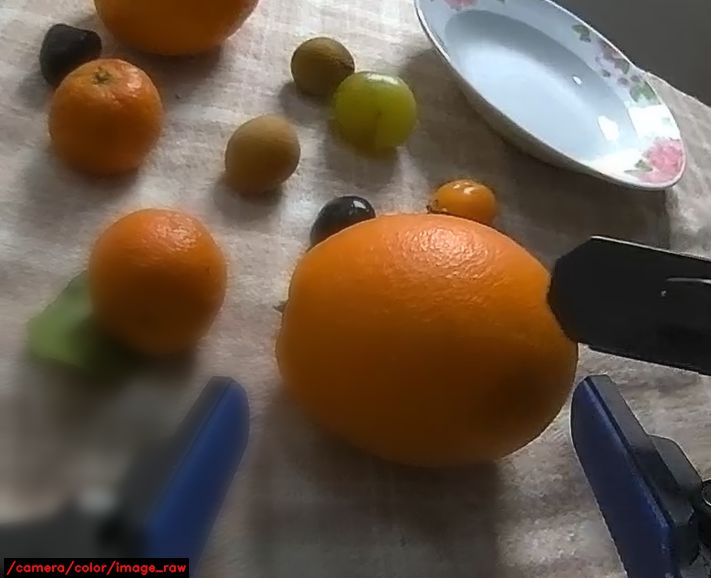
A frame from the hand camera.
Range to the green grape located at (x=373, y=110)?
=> It's roughly 211 mm from the lens.
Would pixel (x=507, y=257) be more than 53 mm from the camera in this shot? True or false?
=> true
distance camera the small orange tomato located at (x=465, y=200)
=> Its depth is about 202 mm.
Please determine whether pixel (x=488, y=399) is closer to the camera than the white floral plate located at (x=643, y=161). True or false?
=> true
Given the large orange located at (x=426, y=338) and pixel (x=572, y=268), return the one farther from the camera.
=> The large orange located at (x=426, y=338) is further away.
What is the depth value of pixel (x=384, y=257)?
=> Somewhere near 122 mm.
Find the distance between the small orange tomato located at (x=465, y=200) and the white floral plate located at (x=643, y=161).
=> It's about 142 mm.
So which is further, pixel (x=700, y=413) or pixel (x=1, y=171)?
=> Looks like pixel (x=700, y=413).
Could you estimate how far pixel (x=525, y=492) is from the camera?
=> 162 mm from the camera.
